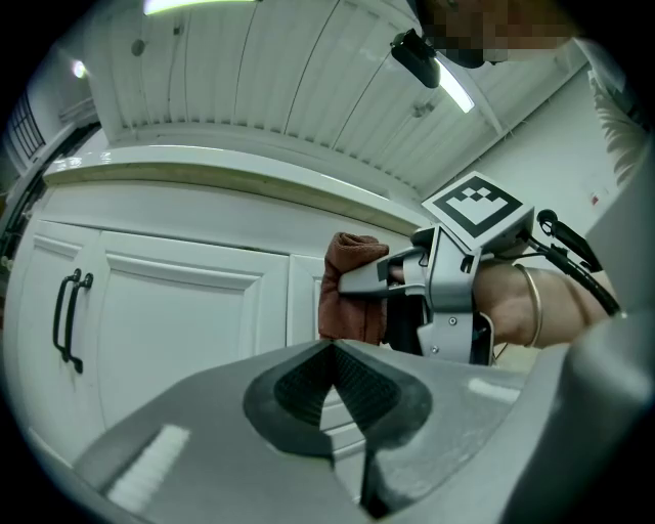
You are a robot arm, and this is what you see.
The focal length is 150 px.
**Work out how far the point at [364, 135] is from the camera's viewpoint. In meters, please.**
1.77 meters

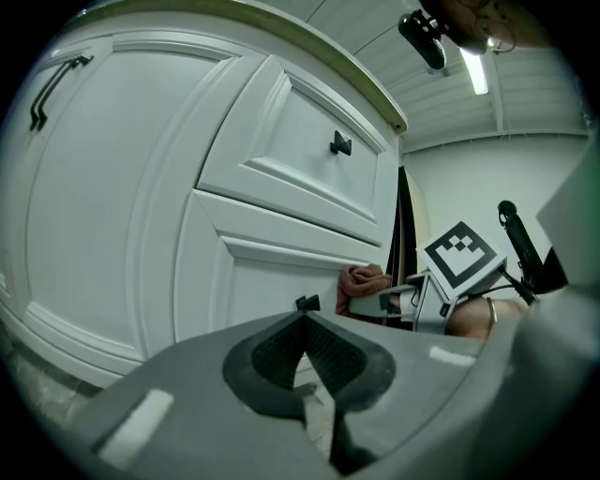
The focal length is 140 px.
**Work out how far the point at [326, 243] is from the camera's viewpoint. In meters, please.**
0.18 meters

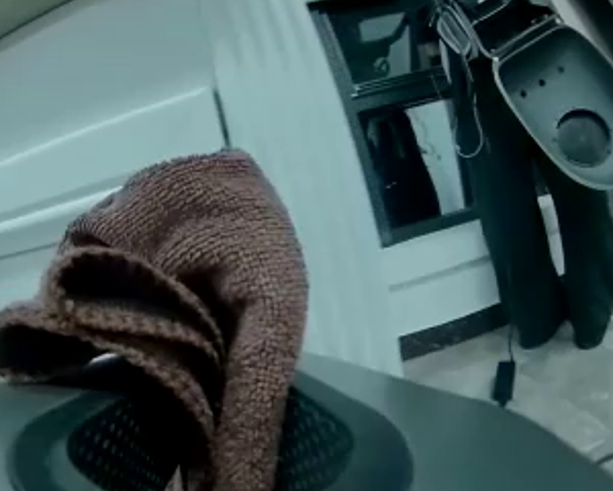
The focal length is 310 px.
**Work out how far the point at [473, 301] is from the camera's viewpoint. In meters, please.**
1.14 meters

